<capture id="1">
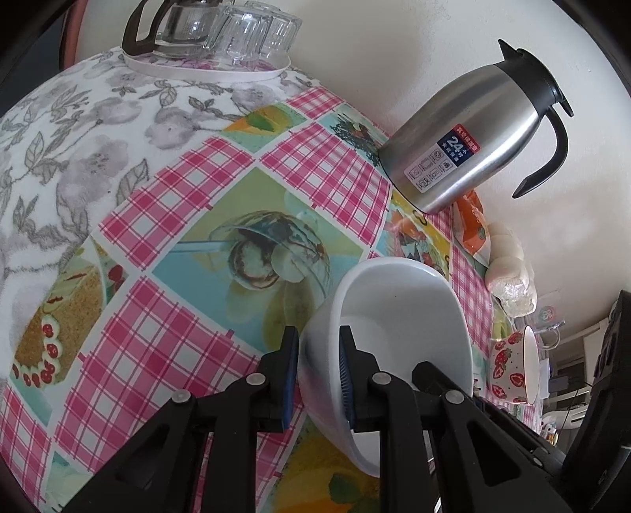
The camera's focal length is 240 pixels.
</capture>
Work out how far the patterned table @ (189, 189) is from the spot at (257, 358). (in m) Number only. 0.120
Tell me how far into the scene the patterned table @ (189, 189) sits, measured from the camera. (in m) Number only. 0.146
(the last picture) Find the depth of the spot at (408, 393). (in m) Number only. 0.069
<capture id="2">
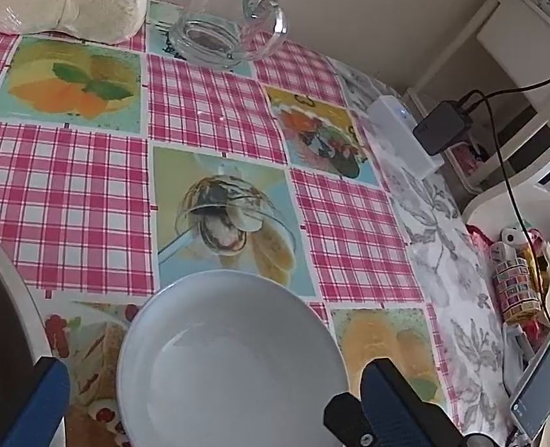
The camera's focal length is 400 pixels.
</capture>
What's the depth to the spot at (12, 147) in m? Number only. 0.222
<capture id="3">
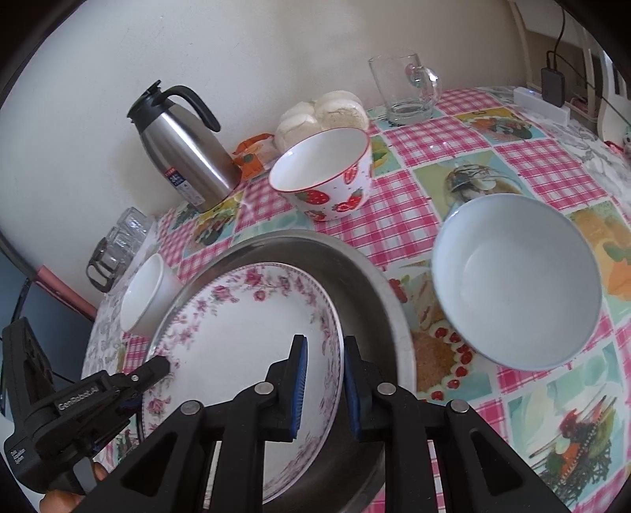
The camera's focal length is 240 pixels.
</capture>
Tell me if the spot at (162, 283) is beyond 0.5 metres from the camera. No.
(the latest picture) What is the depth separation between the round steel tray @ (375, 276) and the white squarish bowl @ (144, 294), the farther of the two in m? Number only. 0.170
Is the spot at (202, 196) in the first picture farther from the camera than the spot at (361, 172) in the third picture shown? No.
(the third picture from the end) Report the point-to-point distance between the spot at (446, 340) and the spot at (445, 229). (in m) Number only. 0.229
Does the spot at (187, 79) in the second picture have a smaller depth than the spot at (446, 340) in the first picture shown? No.
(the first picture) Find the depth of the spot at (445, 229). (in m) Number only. 0.312
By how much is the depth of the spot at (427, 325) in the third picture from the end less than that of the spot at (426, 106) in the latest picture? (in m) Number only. 0.136
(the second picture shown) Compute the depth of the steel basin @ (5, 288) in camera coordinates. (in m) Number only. 0.130
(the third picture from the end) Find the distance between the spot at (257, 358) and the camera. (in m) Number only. 0.129
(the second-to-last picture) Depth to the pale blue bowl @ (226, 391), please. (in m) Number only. 0.188
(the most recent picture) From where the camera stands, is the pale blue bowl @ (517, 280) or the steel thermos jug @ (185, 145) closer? pale blue bowl
